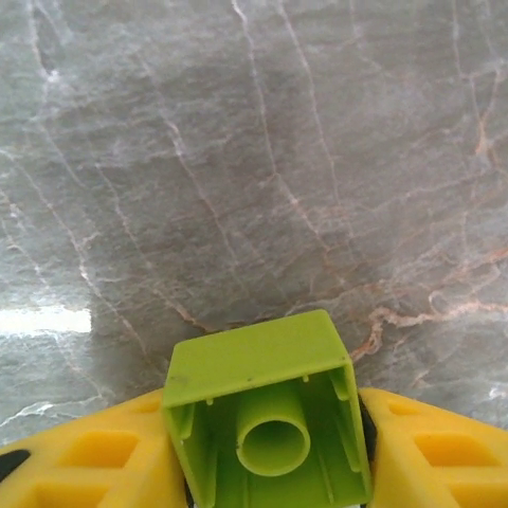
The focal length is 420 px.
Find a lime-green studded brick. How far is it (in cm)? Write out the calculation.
Position in the image: (262, 410)
Edges: (171, 437), (358, 403)
Size in pixels = √((358 - 171)² + (437 - 403)²) = 190 px
Actual size ≈ 3.2 cm
Distance = focal length × actual size / size in pixels = 420 × 3.2 / 190 = 7.1 cm
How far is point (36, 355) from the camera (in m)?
0.085
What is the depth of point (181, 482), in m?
0.074
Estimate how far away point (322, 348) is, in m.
0.072
